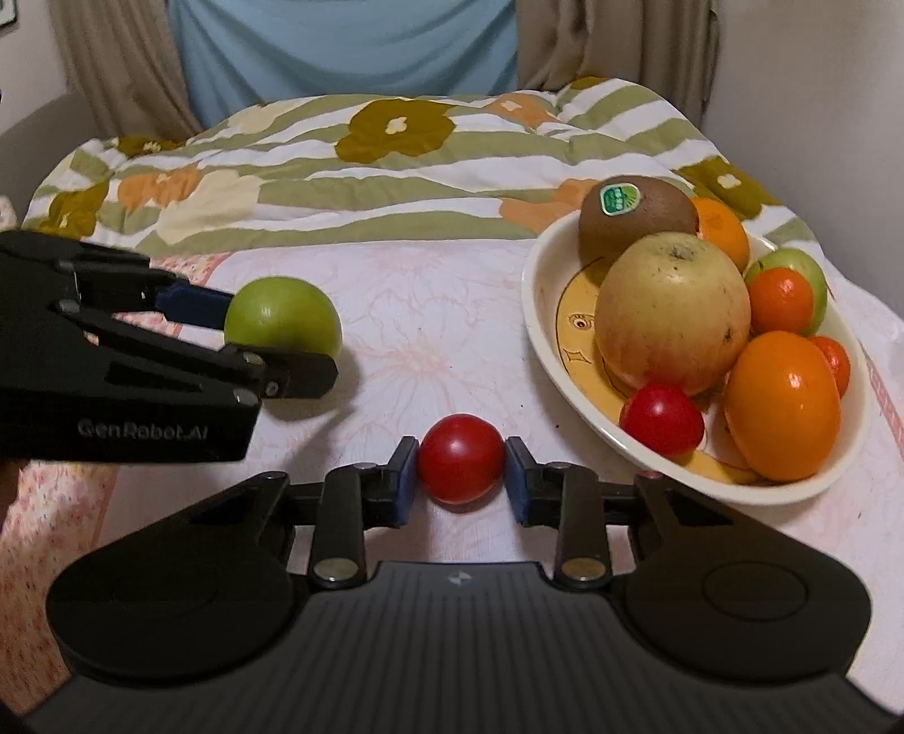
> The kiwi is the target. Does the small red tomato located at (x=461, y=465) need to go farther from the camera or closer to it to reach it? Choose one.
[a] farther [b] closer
a
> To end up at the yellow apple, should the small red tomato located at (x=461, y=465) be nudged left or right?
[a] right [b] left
a
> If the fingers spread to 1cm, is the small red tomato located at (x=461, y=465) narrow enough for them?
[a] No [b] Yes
a
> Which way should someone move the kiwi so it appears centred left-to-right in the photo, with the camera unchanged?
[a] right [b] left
b
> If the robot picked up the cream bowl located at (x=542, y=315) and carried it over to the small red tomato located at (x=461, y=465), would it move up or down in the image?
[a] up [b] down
b
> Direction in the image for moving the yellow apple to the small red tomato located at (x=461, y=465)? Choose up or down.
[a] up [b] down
b
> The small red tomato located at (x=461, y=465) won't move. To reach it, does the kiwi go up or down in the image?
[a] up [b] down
b
